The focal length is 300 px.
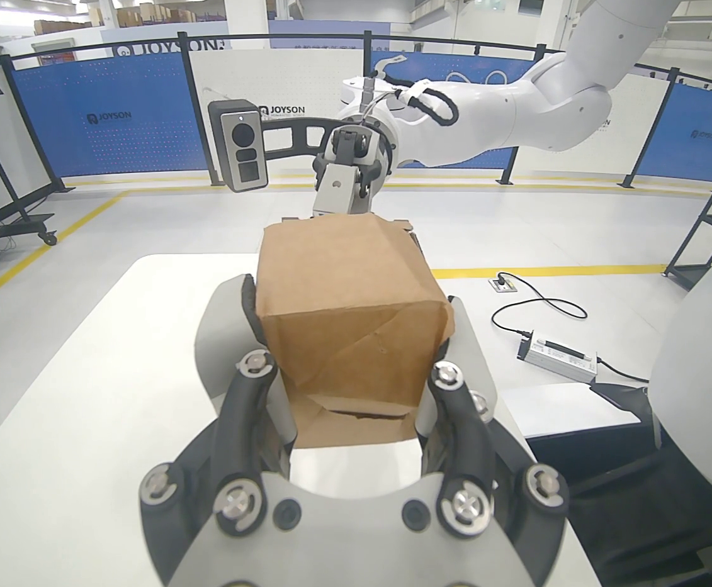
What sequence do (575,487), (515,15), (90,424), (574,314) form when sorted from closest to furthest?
(90,424) → (575,487) → (574,314) → (515,15)

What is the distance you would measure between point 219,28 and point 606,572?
475.2 centimetres

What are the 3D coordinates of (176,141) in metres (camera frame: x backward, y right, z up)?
(-2.639, -1.591, 1.347)

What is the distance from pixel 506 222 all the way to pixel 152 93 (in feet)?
9.941

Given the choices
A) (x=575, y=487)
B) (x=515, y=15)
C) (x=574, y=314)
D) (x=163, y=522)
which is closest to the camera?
(x=163, y=522)

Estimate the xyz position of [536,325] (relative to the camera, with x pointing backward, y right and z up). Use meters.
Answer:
(-1.387, 0.846, -0.150)

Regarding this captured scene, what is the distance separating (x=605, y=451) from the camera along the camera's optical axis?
0.584 meters

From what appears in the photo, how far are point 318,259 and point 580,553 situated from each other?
350mm

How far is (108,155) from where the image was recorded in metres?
2.638

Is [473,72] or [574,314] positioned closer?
[574,314]

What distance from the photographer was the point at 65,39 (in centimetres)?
285.1

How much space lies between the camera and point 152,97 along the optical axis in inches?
94.78

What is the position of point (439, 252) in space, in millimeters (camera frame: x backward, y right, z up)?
(-1951, 540, 263)

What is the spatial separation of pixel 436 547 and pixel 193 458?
0.061 meters

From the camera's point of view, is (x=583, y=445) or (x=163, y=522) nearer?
(x=163, y=522)

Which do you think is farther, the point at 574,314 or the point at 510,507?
the point at 574,314

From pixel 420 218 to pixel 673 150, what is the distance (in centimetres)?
293.4

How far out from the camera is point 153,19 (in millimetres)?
3389

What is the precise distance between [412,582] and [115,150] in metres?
3.618

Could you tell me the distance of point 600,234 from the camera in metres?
2.147

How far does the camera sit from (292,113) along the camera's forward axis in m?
2.593

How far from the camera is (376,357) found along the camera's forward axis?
0.342 feet

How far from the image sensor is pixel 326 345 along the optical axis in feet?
0.333
